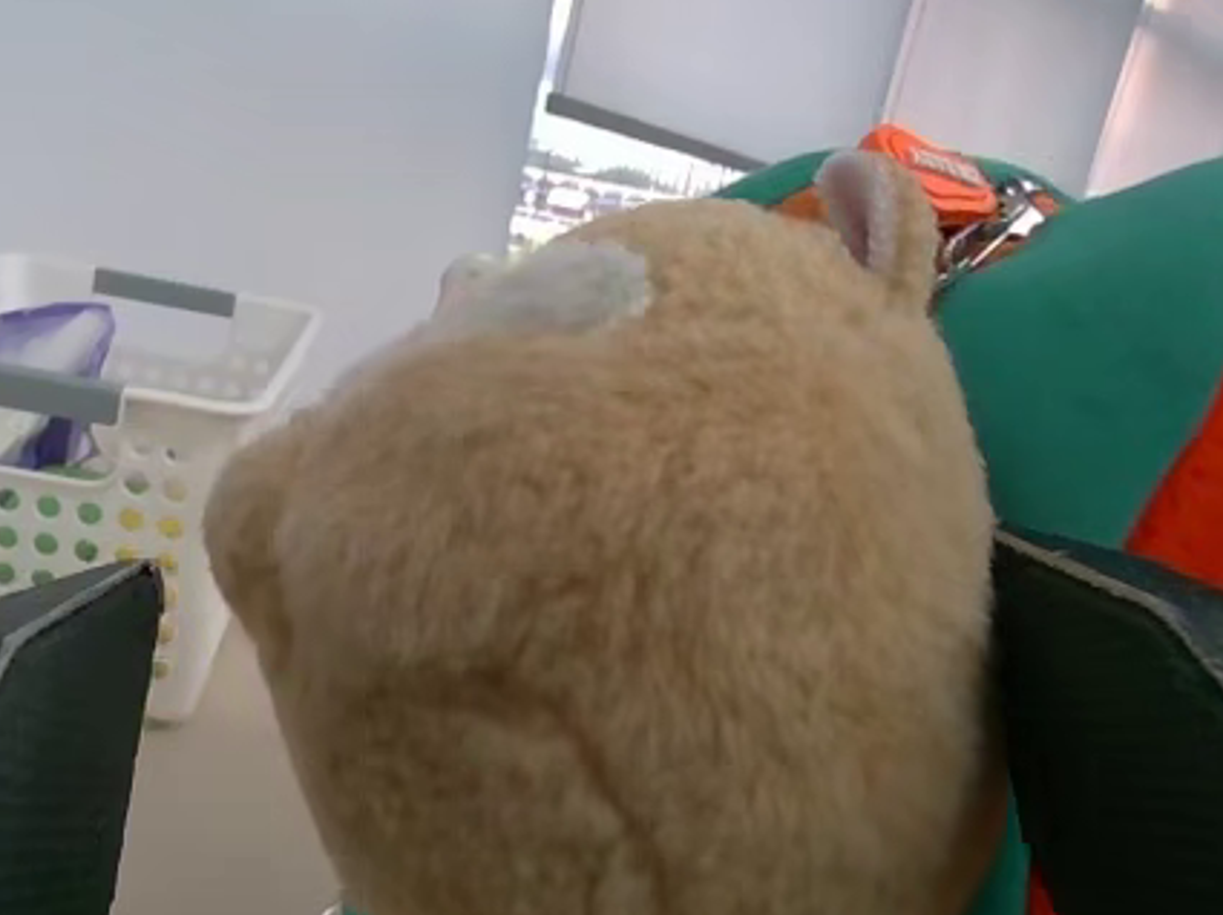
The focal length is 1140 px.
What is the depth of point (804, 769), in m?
0.080
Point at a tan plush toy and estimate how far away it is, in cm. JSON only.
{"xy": [611, 591], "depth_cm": 7.6}
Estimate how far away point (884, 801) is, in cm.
8.2
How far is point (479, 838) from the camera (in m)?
0.080
